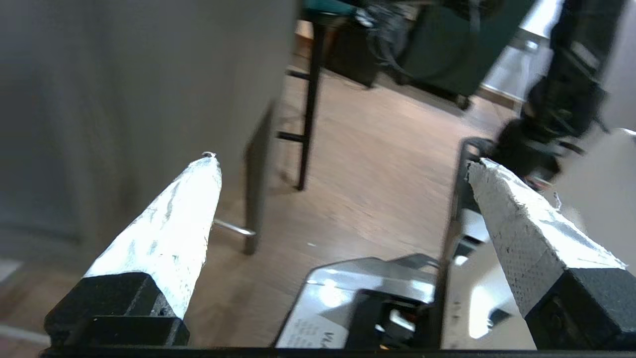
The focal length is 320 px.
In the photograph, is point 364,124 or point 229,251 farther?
point 364,124

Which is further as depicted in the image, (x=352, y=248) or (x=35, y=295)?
(x=352, y=248)

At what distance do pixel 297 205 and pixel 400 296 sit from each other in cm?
52.3

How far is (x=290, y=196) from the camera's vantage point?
3.502ft

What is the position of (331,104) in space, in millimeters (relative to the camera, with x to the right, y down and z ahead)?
(61, -362, 1486)

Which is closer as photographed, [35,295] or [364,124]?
[35,295]

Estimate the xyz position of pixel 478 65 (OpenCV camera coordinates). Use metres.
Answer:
(0.733, -0.533, 1.451)

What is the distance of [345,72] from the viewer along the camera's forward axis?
1602 mm

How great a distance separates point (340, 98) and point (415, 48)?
413 mm

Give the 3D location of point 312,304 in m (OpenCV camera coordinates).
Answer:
(-0.010, 0.214, 0.565)

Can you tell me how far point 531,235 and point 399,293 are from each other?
55.2cm

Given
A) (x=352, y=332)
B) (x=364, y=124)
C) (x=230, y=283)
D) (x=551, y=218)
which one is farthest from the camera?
(x=364, y=124)

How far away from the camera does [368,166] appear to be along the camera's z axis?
4.076 ft

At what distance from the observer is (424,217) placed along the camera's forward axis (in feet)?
3.674

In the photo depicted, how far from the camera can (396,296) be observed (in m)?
0.595

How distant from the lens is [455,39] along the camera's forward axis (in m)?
1.407

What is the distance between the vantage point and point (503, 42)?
1.357 metres

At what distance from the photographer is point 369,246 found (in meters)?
0.994

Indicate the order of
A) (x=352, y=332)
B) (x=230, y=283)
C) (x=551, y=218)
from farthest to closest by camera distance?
(x=230, y=283) → (x=352, y=332) → (x=551, y=218)

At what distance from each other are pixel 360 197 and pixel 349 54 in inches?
30.46

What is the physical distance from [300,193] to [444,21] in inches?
39.04

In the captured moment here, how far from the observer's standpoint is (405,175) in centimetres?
124.5

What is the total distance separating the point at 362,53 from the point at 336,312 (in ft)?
4.182
